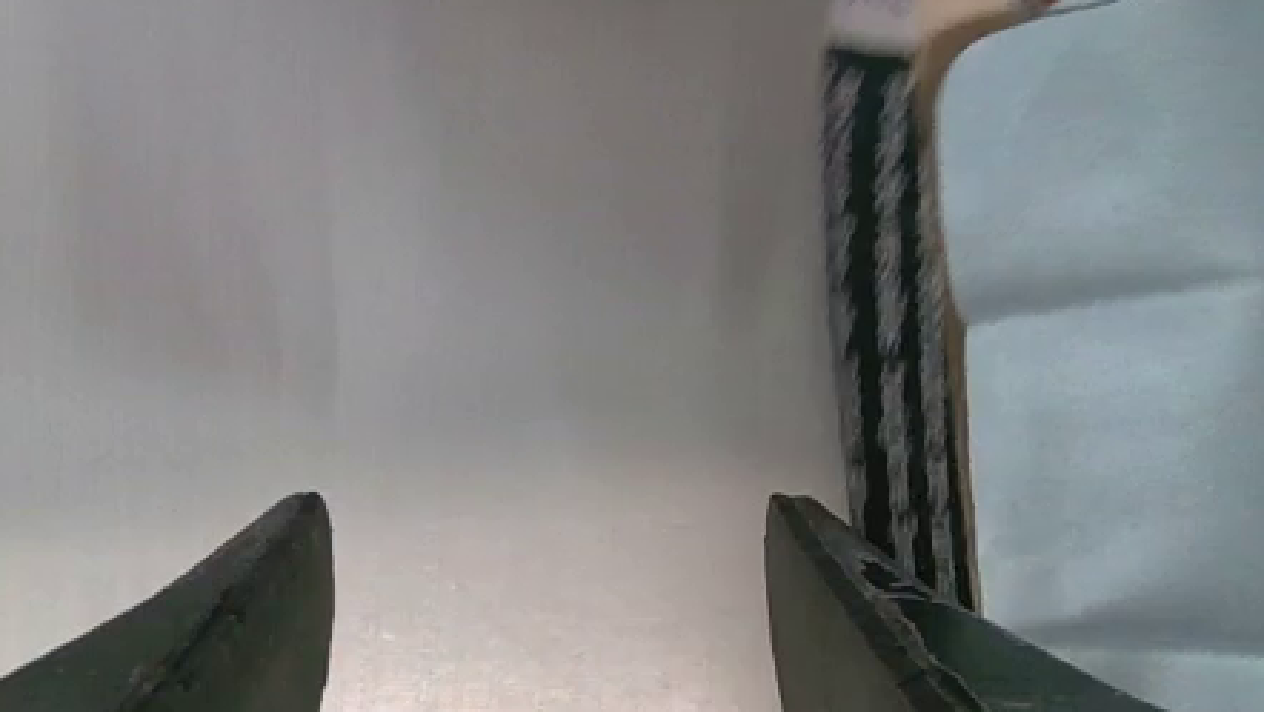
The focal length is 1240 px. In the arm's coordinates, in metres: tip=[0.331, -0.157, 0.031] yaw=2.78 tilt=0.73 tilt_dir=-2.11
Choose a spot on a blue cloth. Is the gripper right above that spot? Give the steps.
Blue cloth: pixel (1262, 344)
Where the gripper would land: (523, 480)
Error right in the picture ≈ 0.079 m
Error up in the picture ≈ 0.023 m
Picture right, in the arm's axes = (cos(yaw), sin(yaw)) = (cos(2.78), sin(2.78)) = (-0.935, 0.354)
Picture up, in the arm's axes = (-sin(yaw), cos(yaw)) = (-0.354, -0.935)
Move = error right × picture right + error up × picture up = 0.079 × (-0.935, 0.354) + 0.023 × (-0.354, -0.935) = (-0.082, 0.006) m
Target = tip + move = (0.331, -0.157) + (-0.082, 0.006) = (0.249, -0.151) m
Distance to move = √((-0.082)² + 0.006²) = 0.082 m
Lined up (within 0.02 m)? 0.082 ≥ 0.02, so no
